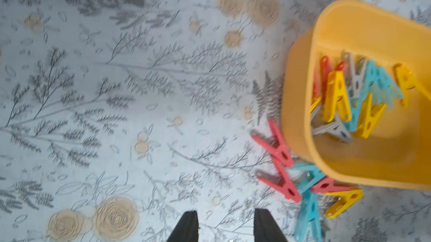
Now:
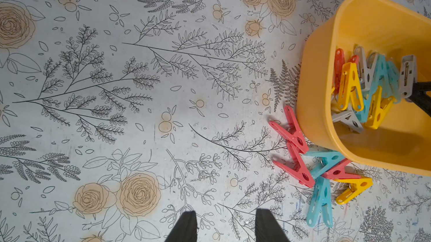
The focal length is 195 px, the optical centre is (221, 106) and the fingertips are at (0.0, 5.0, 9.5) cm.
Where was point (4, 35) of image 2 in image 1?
out of view
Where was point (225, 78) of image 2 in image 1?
[204, 93]
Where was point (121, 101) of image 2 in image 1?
[94, 123]
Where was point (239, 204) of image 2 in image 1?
[222, 223]
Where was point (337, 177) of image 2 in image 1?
[325, 190]
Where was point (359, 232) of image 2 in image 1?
out of view
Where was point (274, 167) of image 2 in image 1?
[259, 183]
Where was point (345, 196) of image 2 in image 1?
[335, 208]
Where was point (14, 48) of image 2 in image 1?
out of view
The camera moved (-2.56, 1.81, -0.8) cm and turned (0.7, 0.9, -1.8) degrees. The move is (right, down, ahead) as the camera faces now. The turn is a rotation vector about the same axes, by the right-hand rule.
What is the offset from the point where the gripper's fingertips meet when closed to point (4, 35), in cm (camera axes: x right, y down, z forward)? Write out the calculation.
In image 1: out of view, so can't triangulate
Depth by eye ≈ 16.8 cm
Right of the camera ≈ -18.8 cm
Down from the camera ≈ -5.7 cm
Offset = (right, down, depth) − fingertips = (-18.8, -5.7, 16.8) − (0.0, 5.0, 9.5) = (-18.8, -10.7, 7.3) cm
Would the fingertips close on that exact spot? no
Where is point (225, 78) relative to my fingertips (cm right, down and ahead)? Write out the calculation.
In image 1: (204, 93)
Lens distortion: small
Corrected for the turn = (204, 93) rotated by (-0.7, -0.9, 1.8) degrees = (201, 95)
Shift in x = 201 − 225 = -24 px
Pixels from centre = 201 − 221 = -20 px
Depth = (focal length × move right − pixels from centre × move ahead) / shift = (195 × (-2.56) − (-20) × (-0.8)) / (-24) = (-499.2 − 16) / (-24) = -515.2 / (-24) = 21.5 cm
Right of the camera ≈ 0.4 cm
Down from the camera ≈ -2.9 cm
Offset = (right, down, depth) − fingertips = (0.4, -2.9, 21.5) − (0.0, 5.0, 9.5) = (0.4, -7.9, 12.0) cm
Would the fingertips close on that exact spot? no
